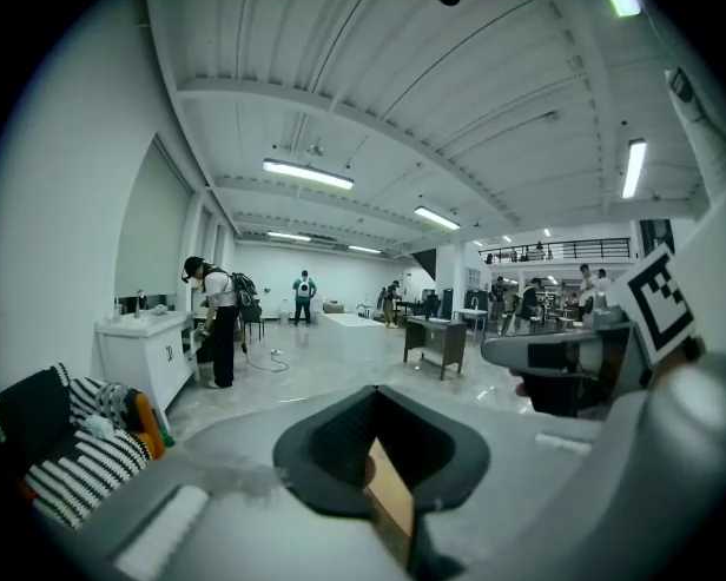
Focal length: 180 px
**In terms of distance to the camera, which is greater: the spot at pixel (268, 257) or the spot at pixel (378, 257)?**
spot at pixel (378, 257)

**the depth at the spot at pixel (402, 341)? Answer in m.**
3.78

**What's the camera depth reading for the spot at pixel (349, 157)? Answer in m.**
1.99

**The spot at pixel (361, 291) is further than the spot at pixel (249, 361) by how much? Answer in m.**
3.26

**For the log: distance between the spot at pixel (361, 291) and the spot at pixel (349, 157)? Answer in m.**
3.94

